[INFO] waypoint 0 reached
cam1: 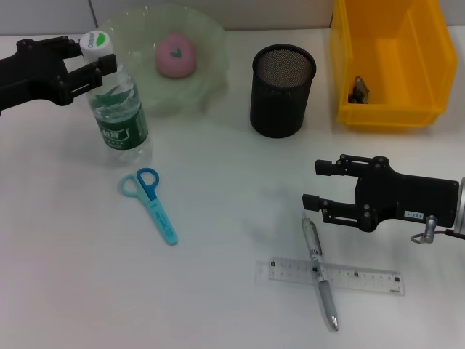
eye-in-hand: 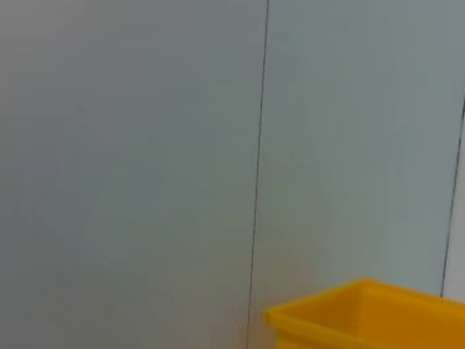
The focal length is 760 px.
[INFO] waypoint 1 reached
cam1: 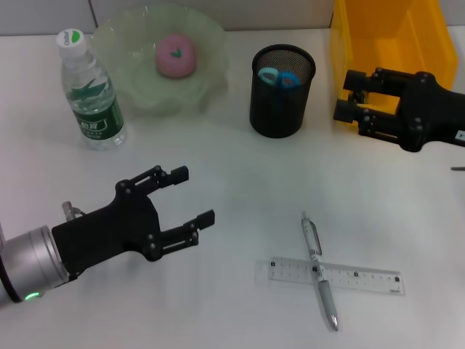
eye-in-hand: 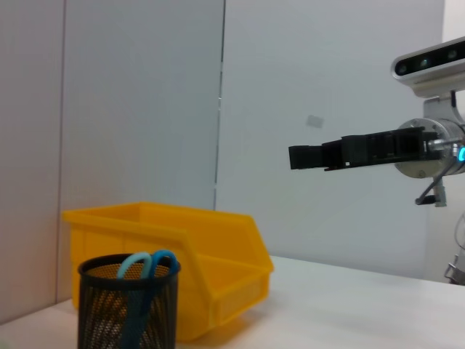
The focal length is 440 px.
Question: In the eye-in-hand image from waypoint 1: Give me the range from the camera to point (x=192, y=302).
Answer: 44.1cm

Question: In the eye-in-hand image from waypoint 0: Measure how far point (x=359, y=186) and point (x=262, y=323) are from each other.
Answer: 17.9cm

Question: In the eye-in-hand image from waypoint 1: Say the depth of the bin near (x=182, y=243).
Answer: 44.1cm

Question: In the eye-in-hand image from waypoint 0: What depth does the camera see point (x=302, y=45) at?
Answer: 60.6cm

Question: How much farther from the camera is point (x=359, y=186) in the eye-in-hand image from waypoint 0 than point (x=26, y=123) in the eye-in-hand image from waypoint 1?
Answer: 20.8cm

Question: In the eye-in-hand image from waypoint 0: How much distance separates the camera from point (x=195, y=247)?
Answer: 52.8cm

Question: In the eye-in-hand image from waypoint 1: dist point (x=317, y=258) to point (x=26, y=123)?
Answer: 56.3cm

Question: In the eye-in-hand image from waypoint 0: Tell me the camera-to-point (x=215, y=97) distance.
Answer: 52.5cm

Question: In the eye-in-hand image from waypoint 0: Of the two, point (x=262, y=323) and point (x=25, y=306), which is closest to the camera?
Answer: point (x=25, y=306)

